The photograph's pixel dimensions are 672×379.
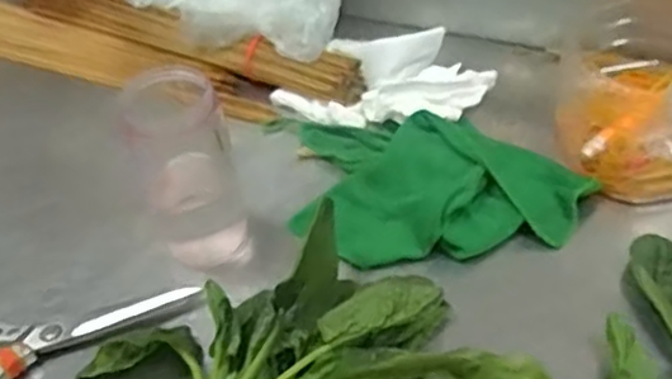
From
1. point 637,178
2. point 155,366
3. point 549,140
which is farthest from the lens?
point 549,140

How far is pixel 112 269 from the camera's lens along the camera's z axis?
0.586m

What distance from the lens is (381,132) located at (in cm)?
66.1

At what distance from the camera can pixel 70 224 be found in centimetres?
60.8

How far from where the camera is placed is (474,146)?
0.601 metres

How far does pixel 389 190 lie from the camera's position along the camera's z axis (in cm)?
60.3

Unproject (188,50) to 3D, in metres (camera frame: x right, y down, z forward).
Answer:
(-0.141, -0.133, 0.743)

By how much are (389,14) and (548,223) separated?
0.339m

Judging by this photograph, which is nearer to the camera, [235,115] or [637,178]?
[637,178]

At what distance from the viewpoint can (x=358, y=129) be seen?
26.32 inches

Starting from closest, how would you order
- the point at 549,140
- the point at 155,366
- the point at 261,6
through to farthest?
the point at 155,366, the point at 549,140, the point at 261,6

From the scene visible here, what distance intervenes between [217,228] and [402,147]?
0.515 feet

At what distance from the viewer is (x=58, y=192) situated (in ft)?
2.062

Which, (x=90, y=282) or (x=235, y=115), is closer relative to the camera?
(x=90, y=282)

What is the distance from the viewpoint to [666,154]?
21.95 inches

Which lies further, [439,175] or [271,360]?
[439,175]

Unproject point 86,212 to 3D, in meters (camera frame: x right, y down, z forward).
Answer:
(-0.196, 0.018, 0.613)

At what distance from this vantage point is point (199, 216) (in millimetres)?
590

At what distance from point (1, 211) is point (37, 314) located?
4.34 inches

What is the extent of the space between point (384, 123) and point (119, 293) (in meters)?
0.255

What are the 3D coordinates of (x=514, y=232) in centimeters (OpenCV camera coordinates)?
(13.0, 3.1, 56.8)

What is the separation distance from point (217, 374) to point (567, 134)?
0.327 metres

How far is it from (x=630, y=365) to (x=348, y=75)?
1.096 feet
